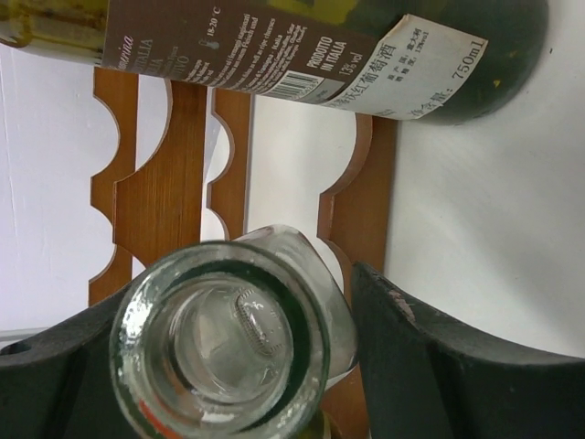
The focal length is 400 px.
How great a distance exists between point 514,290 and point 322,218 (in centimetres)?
9.8

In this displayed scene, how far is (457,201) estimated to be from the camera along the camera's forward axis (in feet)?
0.644

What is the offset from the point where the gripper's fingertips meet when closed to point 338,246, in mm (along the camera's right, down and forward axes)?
(36, -4, 72)

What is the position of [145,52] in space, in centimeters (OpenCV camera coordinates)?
(-4.1, -4.7, 10.9)

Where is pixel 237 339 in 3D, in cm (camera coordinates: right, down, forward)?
(-1.5, 3.2, 10.4)

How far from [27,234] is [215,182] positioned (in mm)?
314

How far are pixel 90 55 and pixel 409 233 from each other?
0.576ft

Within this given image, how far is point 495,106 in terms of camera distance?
17.5cm

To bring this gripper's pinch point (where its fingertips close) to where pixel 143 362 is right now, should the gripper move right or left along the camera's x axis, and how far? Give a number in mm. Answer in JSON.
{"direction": "left", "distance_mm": 25}

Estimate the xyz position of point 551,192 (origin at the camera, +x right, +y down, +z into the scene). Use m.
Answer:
(0.101, -0.011, 0.160)

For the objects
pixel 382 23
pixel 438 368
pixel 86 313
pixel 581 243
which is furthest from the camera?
pixel 581 243

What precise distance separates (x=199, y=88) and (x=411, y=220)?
0.430 feet

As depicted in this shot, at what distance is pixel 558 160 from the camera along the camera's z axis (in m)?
0.158

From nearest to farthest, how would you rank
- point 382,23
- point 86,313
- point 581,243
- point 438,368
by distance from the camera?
point 438,368 → point 86,313 → point 382,23 → point 581,243

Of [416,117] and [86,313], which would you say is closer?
[86,313]

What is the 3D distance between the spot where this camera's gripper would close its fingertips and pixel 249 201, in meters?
0.267

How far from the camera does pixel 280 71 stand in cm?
12.5

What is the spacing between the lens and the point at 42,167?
0.461 meters

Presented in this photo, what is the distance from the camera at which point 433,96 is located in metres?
0.153

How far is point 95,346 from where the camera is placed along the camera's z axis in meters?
0.073

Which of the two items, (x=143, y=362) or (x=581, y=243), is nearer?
(x=143, y=362)

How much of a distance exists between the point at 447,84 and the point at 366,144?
2.99 inches

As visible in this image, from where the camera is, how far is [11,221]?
1.621 feet

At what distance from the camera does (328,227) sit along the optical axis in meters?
0.219

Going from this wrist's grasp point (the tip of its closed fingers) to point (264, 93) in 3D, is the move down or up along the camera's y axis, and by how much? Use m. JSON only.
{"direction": "up", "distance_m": 0.064}

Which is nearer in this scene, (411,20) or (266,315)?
(266,315)

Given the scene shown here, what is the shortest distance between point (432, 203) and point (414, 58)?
93 mm
